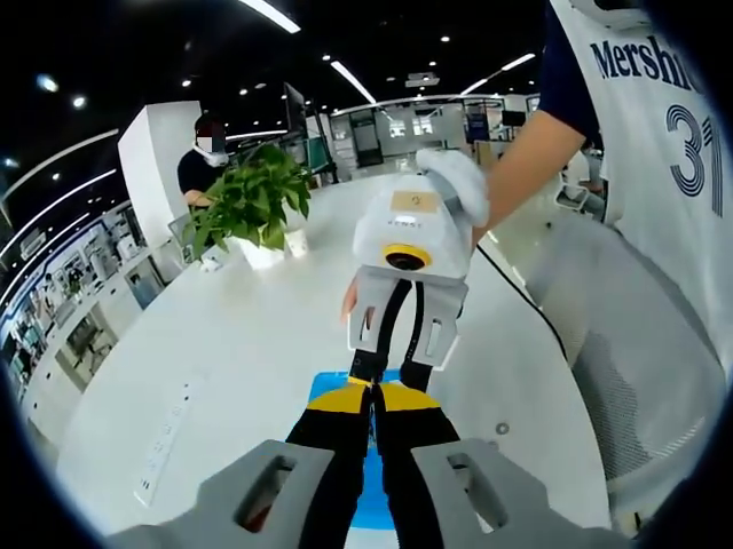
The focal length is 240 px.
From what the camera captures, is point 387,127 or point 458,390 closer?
point 458,390

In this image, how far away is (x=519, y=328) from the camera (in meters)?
0.31

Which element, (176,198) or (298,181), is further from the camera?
(176,198)

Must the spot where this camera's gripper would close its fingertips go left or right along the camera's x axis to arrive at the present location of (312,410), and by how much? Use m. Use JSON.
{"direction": "left", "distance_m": 0.026}

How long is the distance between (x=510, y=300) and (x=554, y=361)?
0.470 feet

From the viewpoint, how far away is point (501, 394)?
23.5 cm

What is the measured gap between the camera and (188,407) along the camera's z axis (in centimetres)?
27.3

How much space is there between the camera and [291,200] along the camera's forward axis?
575 millimetres

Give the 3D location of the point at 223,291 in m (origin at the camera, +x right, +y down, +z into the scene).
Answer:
(-0.417, 0.041, 0.597)

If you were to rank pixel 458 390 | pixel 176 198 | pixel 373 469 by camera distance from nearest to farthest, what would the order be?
pixel 373 469
pixel 458 390
pixel 176 198

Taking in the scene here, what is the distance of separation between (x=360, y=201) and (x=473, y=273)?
0.75 meters

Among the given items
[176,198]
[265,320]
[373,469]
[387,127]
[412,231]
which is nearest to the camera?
[412,231]

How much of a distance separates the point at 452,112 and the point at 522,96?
6.481 feet

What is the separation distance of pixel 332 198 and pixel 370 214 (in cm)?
123.6

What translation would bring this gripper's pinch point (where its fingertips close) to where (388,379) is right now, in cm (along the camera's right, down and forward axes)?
(1.5, 5.0, 12.5)

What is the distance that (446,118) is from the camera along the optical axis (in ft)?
15.79

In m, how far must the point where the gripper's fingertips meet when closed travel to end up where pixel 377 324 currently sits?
0.07

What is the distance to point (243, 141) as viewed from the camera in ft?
13.82

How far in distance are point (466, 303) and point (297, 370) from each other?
29.2 cm

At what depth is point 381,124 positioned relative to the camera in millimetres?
5116

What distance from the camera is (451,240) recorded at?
12.5cm

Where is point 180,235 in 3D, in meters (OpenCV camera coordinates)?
(-2.179, -0.475, 2.110)

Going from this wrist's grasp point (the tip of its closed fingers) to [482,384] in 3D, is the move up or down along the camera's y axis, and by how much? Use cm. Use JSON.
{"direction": "down", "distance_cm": 7.5}

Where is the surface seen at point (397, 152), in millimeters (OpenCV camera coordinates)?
(668, -3087, 5457)

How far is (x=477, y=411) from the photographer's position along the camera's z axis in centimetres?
22.7

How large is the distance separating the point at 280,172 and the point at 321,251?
25.4 centimetres

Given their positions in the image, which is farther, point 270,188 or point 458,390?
point 270,188
